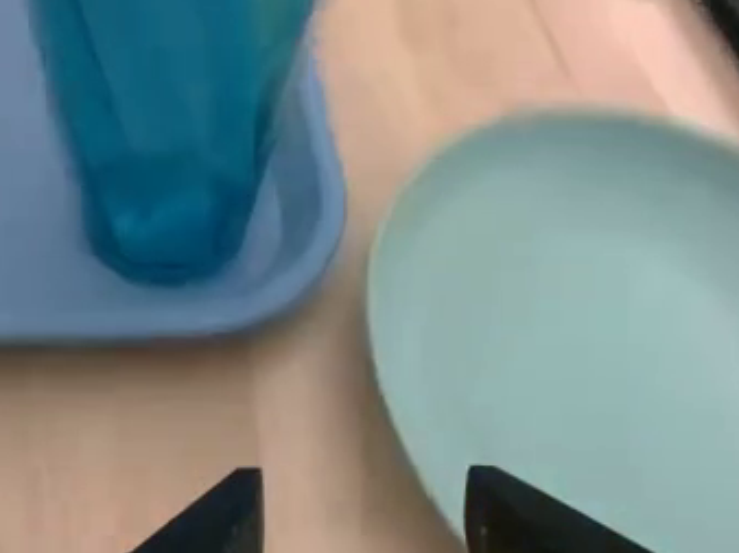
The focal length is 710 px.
With the gripper as reference, the plate seen at (667, 339) sits to the right.
From where the picture was taken, the plate seen at (667, 339) is about 27.6 centimetres away.
